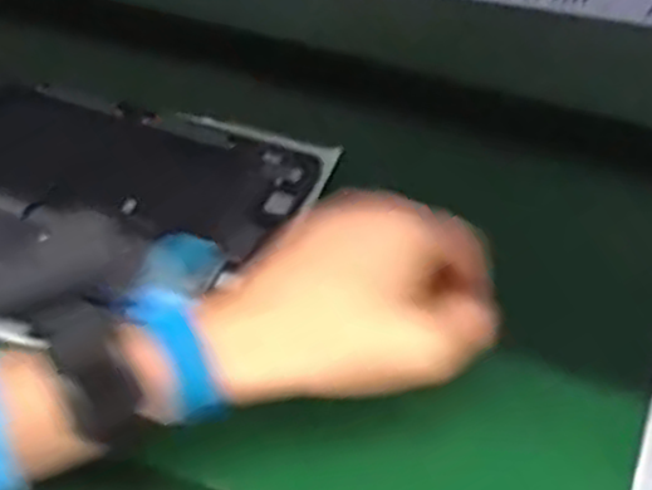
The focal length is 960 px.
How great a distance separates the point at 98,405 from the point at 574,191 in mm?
321

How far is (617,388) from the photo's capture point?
479 millimetres

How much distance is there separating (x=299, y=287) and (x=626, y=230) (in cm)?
23.5

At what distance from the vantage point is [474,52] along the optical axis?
72.6 centimetres

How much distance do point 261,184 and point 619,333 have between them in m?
0.213

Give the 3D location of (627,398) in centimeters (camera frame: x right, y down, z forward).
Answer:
(14.5, 7.4, 47.4)

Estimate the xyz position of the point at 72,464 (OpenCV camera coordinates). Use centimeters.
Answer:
(-10.3, 8.9, 38.2)

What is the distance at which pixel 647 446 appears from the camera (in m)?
0.455

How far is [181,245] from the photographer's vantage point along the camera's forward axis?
43.5 centimetres

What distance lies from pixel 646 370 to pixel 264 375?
0.208 metres

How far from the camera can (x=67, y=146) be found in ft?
1.901

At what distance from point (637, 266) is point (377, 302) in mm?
199

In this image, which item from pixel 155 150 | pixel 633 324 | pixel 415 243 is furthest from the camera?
pixel 155 150

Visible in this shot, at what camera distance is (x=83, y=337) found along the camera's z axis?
38.1 centimetres

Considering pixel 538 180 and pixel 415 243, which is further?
pixel 538 180

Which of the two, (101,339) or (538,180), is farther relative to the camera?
(538,180)

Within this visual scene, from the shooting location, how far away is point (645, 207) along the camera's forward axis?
56.4 cm

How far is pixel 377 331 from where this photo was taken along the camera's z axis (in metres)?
0.399

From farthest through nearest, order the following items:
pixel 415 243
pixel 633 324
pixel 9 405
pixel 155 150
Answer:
pixel 155 150 > pixel 633 324 > pixel 415 243 > pixel 9 405

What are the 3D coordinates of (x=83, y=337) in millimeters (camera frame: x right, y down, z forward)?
(-98, 37, 381)

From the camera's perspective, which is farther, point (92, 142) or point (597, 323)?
point (92, 142)

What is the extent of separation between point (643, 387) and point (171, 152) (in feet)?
0.975

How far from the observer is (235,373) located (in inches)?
15.40
